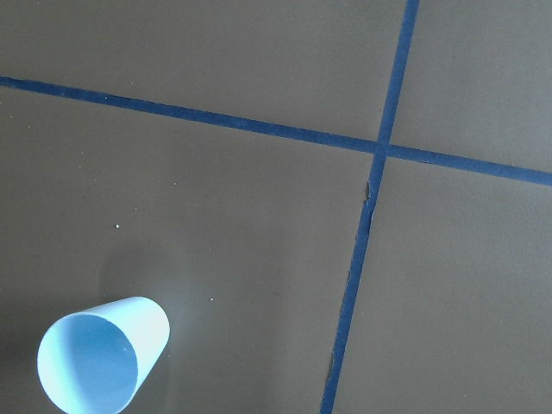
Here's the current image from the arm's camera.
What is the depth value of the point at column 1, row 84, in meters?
0.364
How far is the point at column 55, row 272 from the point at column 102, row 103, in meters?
0.160
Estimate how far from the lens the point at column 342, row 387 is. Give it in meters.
0.342
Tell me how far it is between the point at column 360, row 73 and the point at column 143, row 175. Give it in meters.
0.206
